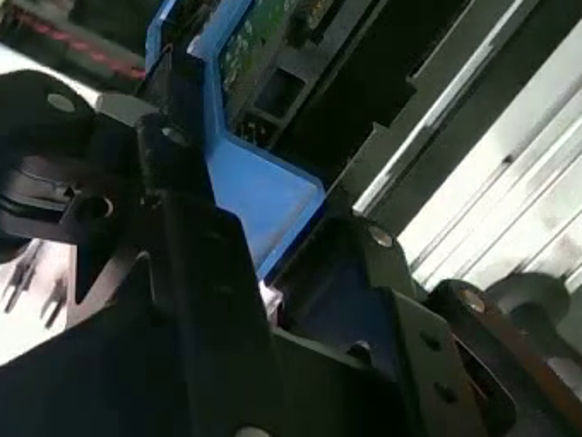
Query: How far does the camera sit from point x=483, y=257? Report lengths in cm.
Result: Depth: 60.1 centimeters.
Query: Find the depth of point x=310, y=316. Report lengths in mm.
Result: Somewhere near 129 millimeters.
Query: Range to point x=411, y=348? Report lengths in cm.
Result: Looks like 9.8 centimeters.
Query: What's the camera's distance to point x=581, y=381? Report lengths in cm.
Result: Point x=581, y=381 sits about 56.7 centimeters away.
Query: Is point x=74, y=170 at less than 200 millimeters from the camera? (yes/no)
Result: yes
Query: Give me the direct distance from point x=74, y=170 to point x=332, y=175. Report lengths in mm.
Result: 56 millimeters or so.
